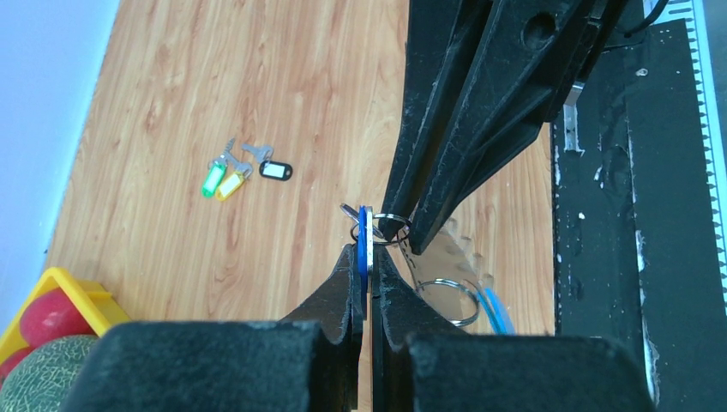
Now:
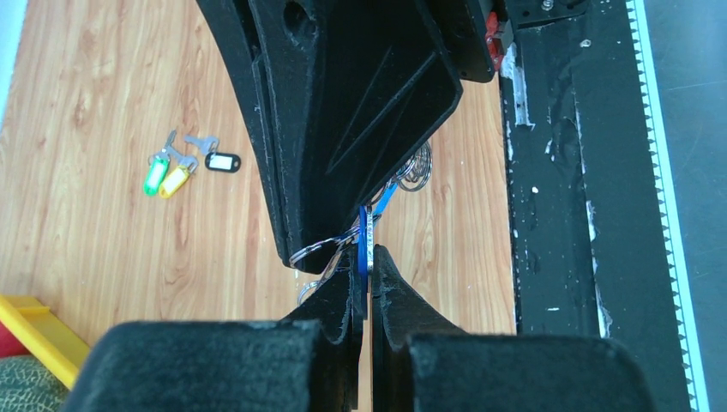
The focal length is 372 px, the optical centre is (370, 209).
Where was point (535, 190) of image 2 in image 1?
[581, 216]
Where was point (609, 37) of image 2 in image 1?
[668, 67]
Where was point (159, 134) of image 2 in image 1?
[219, 141]
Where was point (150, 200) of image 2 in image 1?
[206, 202]
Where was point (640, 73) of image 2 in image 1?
[701, 104]
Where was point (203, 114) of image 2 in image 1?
[261, 125]
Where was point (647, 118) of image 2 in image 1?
[706, 149]
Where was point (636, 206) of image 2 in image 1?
[690, 239]
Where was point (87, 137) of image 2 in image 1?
[156, 141]
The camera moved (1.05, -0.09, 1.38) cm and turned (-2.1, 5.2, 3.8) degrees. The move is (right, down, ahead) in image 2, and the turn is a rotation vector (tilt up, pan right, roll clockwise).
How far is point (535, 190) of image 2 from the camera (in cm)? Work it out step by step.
Same point in image 1: (581, 216)
Lens distortion: small
With the camera's turn undone = (581, 216) rotated by (2.1, -5.2, -3.8) degrees = (538, 190)
Shift in x = 538 - 535 = 3 px, too small to triangulate
Estimated depth ~ 34.0 cm
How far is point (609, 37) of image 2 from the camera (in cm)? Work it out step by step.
Same point in image 1: (668, 67)
Lens distortion: small
With the camera's turn undone = (668, 67) rotated by (2.1, -5.2, -3.8) degrees = (610, 43)
Shift in y = 43 - 37 = 6 px, too small to triangulate
Estimated depth ~ 34.5 cm
